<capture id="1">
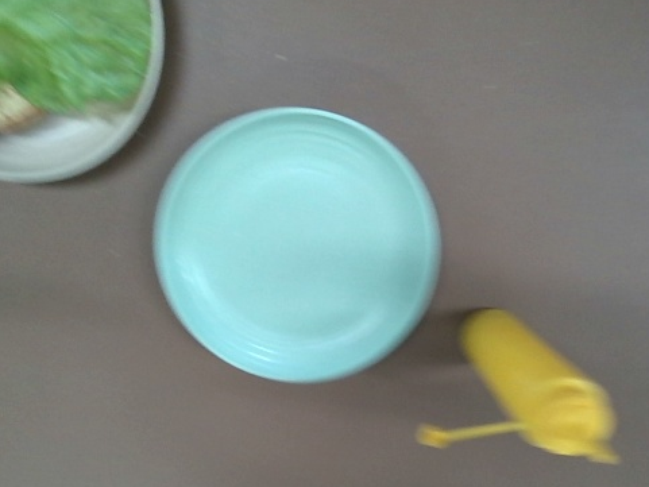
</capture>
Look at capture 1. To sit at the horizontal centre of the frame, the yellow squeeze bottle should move left.
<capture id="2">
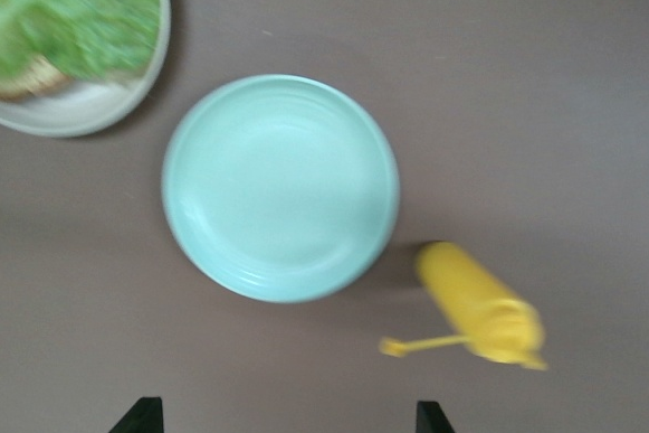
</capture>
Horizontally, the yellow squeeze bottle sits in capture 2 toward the right.
